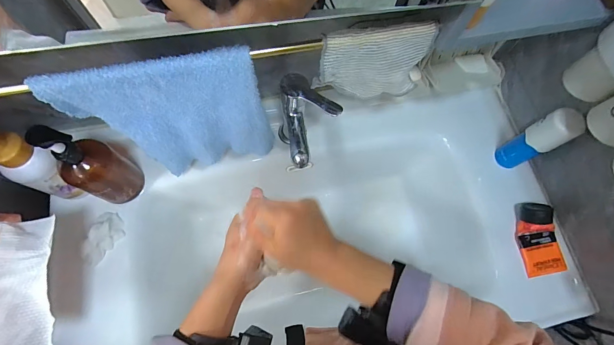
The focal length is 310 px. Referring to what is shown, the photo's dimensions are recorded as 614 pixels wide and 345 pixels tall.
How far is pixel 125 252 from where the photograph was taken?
0.54 m

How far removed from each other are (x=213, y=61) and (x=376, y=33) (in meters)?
0.18

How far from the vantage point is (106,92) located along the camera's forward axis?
32.9cm

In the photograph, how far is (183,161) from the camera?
20.12 inches

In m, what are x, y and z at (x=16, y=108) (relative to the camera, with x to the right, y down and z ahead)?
(-0.447, -0.098, 0.479)

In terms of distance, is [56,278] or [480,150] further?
[480,150]

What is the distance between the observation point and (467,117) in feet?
2.10

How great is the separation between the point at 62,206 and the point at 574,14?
2.715 feet

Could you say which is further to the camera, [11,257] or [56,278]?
[56,278]

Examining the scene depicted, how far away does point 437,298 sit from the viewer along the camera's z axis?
1.028 ft

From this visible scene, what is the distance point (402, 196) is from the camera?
2.390ft

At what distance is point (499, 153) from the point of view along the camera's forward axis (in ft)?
2.04

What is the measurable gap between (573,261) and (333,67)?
1.895ft

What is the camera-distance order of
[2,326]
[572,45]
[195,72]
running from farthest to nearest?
1. [572,45]
2. [2,326]
3. [195,72]

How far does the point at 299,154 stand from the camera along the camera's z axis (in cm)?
49.5

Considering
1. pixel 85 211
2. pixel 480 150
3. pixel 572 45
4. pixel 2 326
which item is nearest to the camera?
pixel 2 326

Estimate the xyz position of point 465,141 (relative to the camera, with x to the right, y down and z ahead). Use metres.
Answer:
(0.327, -0.065, 0.642)

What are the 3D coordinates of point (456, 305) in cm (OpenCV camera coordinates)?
(14.6, 13.0, 30.6)

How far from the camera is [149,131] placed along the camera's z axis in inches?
16.28

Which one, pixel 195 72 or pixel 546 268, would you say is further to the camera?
pixel 546 268

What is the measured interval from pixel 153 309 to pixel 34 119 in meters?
0.37

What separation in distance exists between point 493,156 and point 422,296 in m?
0.44

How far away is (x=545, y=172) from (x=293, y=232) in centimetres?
56.0
